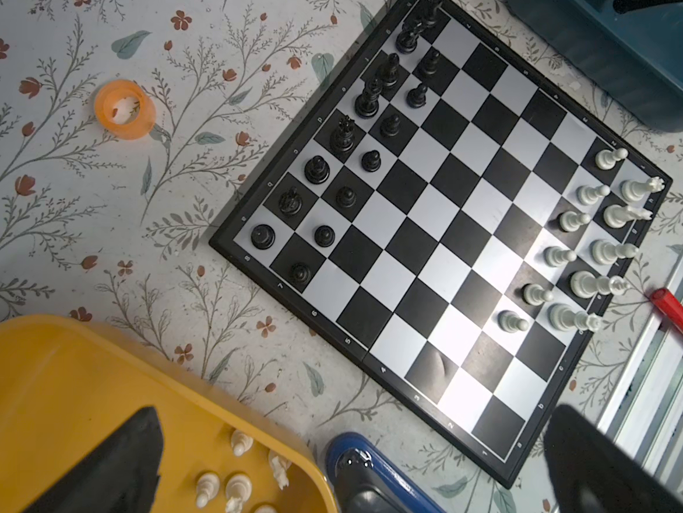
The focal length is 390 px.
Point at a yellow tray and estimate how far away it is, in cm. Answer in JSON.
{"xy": [47, 382], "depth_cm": 27.8}
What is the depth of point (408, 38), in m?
0.331
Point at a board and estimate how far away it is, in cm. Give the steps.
Position in the image: (447, 229)
Endpoints: (354, 362), (569, 97)
Apparent span = √((569 - 354)² + (362 - 97)²) = 341 px
Physical span ≈ 27.9 cm
Depth = focal length × physical span / apparent span = 390 × 27.9 / 341 = 31.9 cm
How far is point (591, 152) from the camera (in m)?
0.341
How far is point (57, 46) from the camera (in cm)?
31.9
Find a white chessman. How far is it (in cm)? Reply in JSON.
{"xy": [634, 190], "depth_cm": 33.1}
